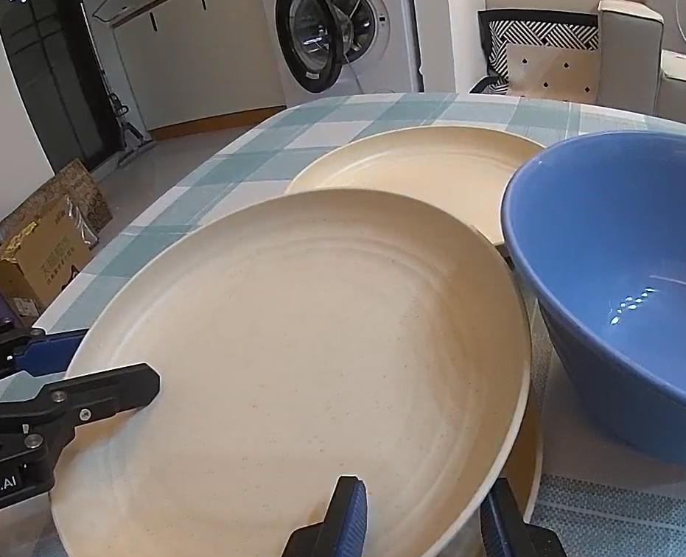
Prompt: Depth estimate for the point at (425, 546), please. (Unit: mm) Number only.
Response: 101

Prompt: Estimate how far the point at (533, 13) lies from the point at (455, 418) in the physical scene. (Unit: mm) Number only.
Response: 2141

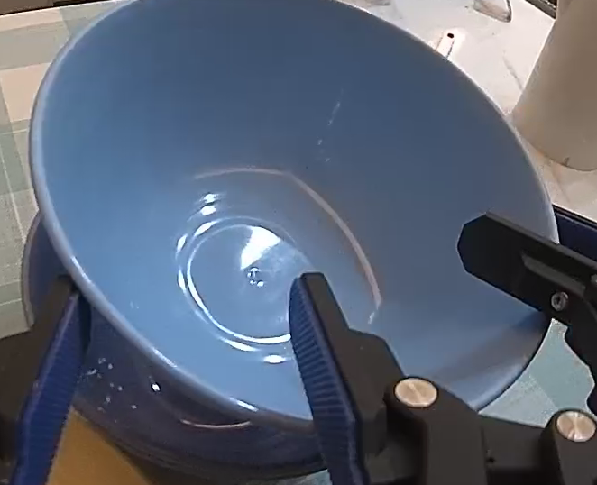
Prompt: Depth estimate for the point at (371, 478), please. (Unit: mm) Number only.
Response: 74

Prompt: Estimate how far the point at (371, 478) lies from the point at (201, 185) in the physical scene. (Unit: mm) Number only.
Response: 148

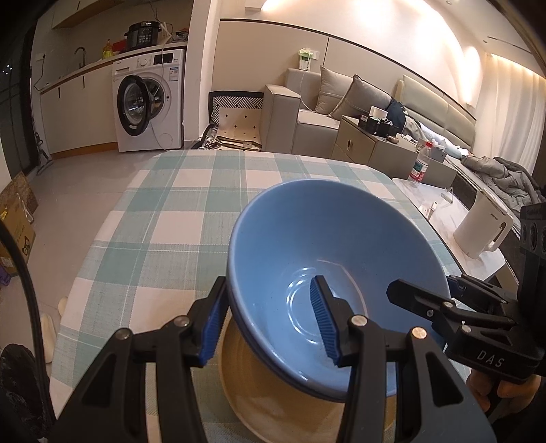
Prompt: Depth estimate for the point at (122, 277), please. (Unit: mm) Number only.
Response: 215

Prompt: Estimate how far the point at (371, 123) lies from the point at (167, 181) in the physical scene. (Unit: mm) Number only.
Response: 887

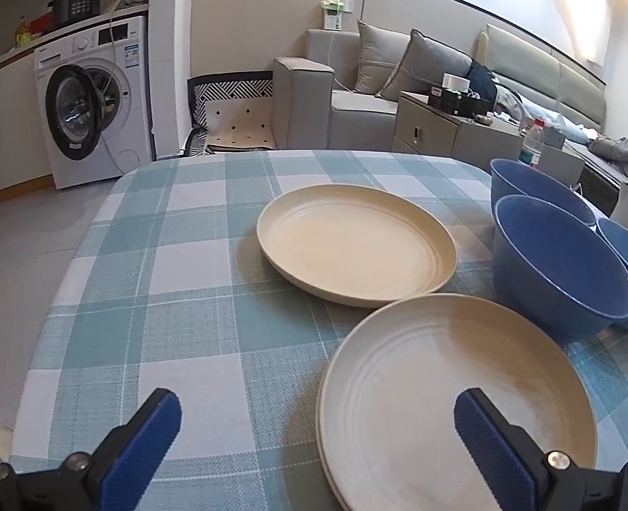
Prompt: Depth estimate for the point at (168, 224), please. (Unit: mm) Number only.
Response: 353

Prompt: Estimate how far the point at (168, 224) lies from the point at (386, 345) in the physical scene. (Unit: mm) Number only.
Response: 276

